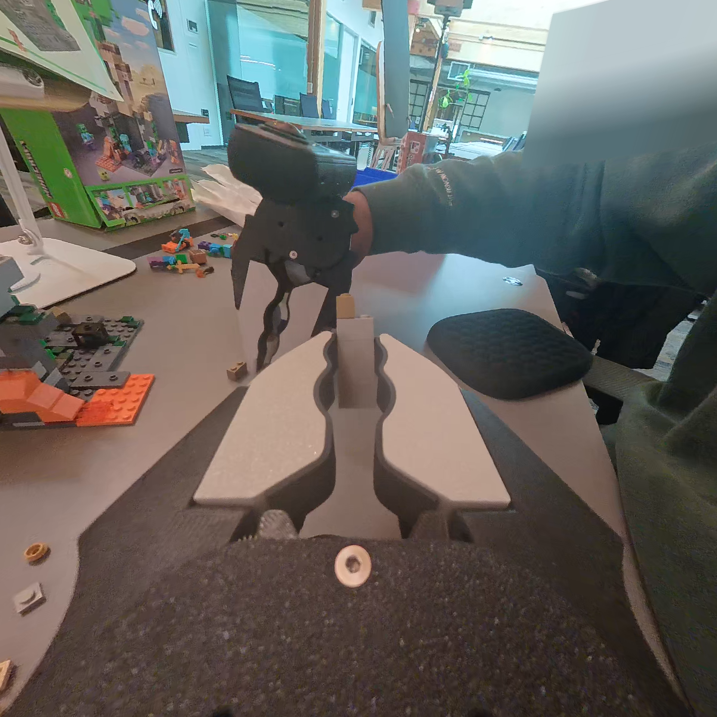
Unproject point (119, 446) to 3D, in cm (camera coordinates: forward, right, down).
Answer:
(19.6, -15.6, 5.7)

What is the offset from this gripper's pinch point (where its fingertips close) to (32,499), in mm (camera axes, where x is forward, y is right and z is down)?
(21, -177, 87)

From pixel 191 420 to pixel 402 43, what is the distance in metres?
1.299

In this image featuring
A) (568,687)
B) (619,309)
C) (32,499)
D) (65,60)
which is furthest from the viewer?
(619,309)

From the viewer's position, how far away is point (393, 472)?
0.069m

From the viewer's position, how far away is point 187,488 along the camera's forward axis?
0.210ft

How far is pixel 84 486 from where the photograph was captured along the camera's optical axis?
175mm

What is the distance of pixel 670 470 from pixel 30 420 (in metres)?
0.424

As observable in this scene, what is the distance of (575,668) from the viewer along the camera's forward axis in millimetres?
40

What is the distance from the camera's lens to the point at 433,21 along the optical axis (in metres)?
4.878

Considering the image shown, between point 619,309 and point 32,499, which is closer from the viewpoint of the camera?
point 32,499

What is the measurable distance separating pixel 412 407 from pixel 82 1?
24.48 inches

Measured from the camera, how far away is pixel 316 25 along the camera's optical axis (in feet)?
13.237

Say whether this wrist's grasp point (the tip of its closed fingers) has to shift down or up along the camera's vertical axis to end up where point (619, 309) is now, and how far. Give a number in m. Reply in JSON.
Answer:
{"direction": "up", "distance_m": 0.127}

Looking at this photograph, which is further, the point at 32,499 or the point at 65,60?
the point at 65,60

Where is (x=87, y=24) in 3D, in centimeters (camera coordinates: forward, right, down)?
(36.8, -33.2, -40.9)

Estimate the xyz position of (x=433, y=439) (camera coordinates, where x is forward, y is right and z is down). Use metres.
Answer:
(0.077, 0.019, 0.021)

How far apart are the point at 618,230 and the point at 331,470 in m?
0.348

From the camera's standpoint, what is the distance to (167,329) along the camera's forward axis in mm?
294

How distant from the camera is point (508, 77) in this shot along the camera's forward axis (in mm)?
4782

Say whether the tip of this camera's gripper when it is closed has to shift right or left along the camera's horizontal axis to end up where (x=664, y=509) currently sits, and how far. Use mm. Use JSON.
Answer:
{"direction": "right", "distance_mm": 195}

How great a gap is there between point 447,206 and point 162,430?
30.1 cm

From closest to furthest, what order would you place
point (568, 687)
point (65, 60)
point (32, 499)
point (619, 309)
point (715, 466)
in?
point (568, 687) < point (32, 499) < point (715, 466) < point (65, 60) < point (619, 309)

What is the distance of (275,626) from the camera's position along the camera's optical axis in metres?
0.042

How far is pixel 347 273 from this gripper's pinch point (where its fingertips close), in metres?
0.102

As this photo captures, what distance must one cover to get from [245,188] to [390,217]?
0.417 metres

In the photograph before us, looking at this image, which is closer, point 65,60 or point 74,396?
point 74,396
